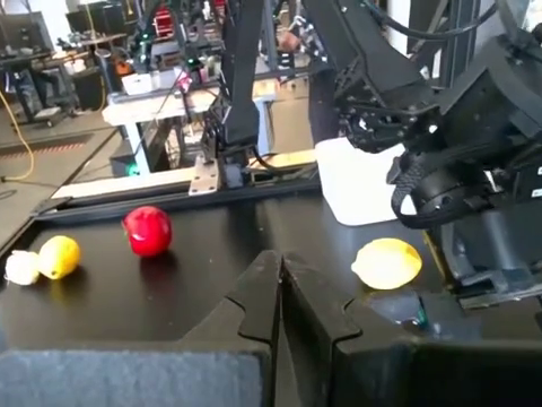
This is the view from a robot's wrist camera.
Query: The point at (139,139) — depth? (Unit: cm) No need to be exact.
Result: Estimated at 159 cm.
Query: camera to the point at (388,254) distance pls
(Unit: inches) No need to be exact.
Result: That's 15 in.
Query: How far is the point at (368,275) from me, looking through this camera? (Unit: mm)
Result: It's about 391 mm away.
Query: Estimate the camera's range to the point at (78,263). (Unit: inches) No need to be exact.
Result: 20 in or so.
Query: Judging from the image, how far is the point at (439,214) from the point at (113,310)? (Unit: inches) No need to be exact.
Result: My estimate is 14 in.
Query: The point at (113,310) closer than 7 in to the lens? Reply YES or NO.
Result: NO
